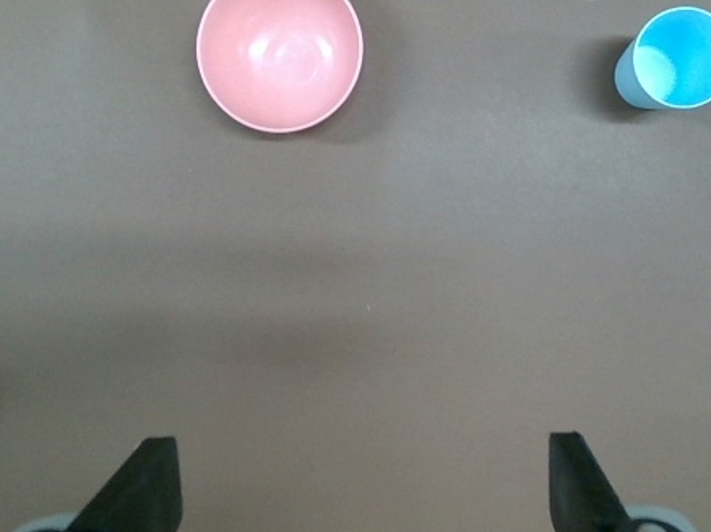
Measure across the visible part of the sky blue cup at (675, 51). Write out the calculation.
Actual size ≈ 8.2 cm
Edge pixels: (675, 8), (675, 107)
Size in pixels = 107 − 8 = 99 px
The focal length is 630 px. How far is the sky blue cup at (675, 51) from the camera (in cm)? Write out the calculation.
Distance = focal length × actual size / size in pixels = 630 × 8.2 / 99 = 52.2 cm
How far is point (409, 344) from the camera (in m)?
0.56
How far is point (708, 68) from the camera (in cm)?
49.2
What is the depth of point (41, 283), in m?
0.56
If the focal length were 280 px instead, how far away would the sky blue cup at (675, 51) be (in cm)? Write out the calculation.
Distance = focal length × actual size / size in pixels = 280 × 8.2 / 99 = 23.2 cm
